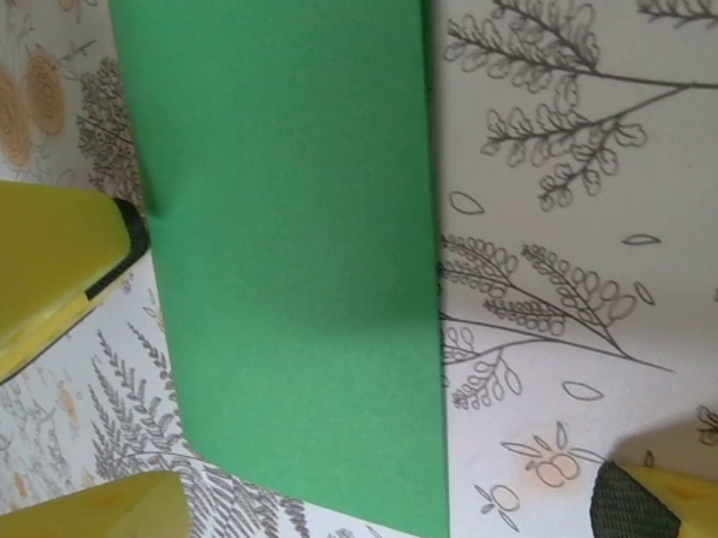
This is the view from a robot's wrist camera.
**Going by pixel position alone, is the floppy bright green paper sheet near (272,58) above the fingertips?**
Yes.

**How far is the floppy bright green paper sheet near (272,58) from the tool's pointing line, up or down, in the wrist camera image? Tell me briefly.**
Around 6.5 centimetres up, I think.

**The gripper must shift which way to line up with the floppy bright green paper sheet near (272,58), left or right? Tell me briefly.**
My answer: left.

